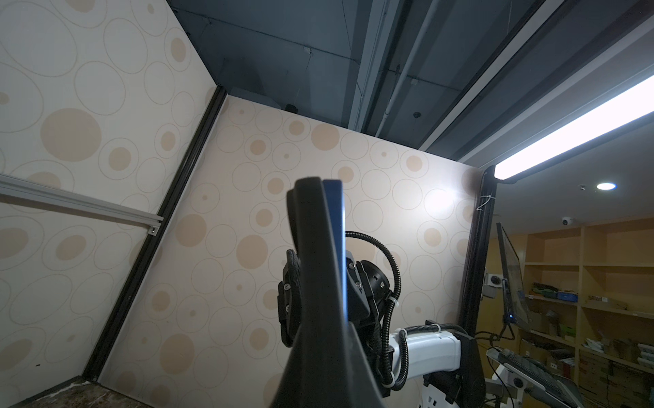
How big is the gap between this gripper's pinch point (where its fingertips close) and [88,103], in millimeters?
689

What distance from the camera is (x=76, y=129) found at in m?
0.482

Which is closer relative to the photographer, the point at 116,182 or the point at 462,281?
the point at 116,182

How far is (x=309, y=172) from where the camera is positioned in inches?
32.15

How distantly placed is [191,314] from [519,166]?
105.3 cm

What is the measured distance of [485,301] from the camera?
71.7 centimetres

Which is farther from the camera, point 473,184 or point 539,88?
point 539,88

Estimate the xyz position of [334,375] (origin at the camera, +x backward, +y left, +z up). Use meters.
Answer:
(-0.050, -0.002, -0.035)

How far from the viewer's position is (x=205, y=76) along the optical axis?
0.800m

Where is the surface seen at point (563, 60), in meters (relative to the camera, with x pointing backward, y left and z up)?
(-1.889, -1.982, 1.111)

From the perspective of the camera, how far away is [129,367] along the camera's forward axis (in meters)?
0.682

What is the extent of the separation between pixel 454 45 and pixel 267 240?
9.026 ft

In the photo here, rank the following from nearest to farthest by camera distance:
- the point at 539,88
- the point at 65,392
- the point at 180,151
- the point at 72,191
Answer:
the point at 72,191, the point at 65,392, the point at 180,151, the point at 539,88

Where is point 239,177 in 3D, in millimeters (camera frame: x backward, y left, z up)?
(-814, 301, 89)

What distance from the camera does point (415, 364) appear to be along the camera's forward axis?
36.4cm

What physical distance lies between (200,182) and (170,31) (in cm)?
41.4

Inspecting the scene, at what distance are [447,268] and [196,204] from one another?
0.867 m

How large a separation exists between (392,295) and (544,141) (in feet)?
1.879

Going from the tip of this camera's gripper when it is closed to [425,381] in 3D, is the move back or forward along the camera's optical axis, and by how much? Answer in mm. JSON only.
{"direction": "forward", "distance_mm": 345}

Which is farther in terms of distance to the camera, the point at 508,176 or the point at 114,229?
the point at 508,176

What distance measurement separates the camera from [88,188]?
53.7cm

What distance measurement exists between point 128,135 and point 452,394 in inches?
35.34

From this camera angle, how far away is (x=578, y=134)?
1.611 feet

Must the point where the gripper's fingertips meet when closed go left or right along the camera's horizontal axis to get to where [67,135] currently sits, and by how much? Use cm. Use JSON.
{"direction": "left", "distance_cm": 52.7}

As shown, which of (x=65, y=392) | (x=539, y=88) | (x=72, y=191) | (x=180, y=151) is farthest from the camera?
(x=539, y=88)

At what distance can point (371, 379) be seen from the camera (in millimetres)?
62

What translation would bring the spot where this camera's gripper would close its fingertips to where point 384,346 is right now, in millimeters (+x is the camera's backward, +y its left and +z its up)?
(-220, -84, -132)
